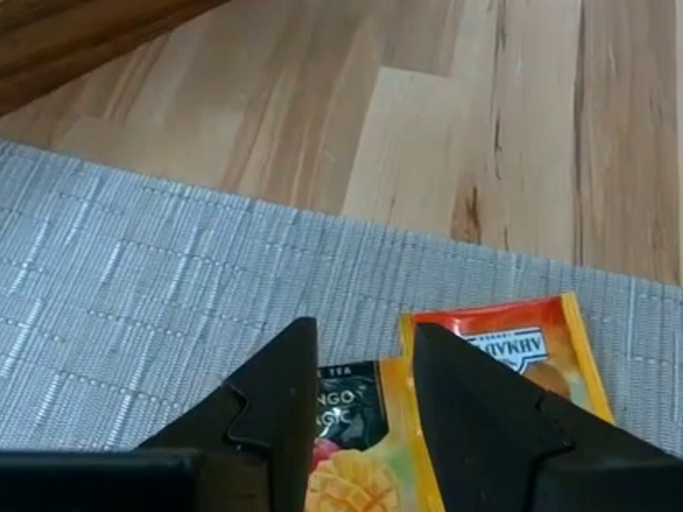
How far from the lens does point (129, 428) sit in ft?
0.606

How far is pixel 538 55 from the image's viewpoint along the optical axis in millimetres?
251

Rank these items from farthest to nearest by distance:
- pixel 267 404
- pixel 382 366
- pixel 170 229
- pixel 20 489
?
pixel 170 229 > pixel 382 366 > pixel 267 404 > pixel 20 489

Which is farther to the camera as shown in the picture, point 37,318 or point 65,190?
point 65,190

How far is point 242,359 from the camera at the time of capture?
7.65 inches

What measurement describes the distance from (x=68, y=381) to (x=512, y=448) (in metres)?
0.176

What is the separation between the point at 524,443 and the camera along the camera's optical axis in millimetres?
63

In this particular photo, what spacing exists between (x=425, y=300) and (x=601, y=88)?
132 mm

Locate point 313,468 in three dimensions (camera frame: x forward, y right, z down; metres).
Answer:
(0.177, -0.009, 0.071)

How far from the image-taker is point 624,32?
256 millimetres

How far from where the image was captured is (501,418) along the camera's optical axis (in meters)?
0.068

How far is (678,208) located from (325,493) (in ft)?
0.580

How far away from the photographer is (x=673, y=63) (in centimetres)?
24.8

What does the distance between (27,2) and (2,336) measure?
13.8 cm

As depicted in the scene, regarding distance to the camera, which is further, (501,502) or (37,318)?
(37,318)

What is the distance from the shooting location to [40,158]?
0.231m

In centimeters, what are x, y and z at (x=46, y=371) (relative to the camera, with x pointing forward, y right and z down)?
(19.3, -10.9, 4.3)

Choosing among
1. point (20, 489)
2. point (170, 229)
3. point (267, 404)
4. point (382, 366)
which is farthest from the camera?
point (170, 229)

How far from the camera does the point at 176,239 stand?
0.214m

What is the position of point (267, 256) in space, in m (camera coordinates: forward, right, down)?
(0.211, -0.030, 0.000)

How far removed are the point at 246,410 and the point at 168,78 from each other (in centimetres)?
22.1

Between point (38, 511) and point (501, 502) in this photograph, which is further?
point (501, 502)

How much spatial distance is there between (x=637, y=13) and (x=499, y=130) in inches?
4.01
